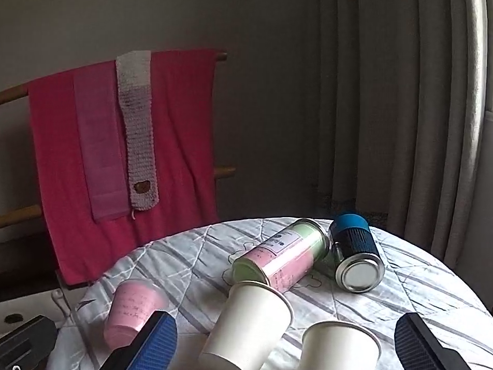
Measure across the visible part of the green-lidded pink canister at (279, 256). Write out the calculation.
Actual size ≈ 6.5 cm
Edge pixels: (268, 239), (297, 282)
Size in the image = √((297 - 268)² + (282 - 239)²) = 52 px
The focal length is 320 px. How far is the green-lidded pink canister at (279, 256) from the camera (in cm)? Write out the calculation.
Distance from the camera = focal length · actual size / size in the image = 320 · 6.5 / 52 = 40.0 cm
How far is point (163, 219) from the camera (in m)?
1.147
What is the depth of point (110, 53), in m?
1.070
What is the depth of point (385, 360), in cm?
30.0
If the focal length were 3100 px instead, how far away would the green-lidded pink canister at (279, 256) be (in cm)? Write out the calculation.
Distance from the camera = focal length · actual size / size in the image = 3100 · 6.5 / 52 = 387.5 cm
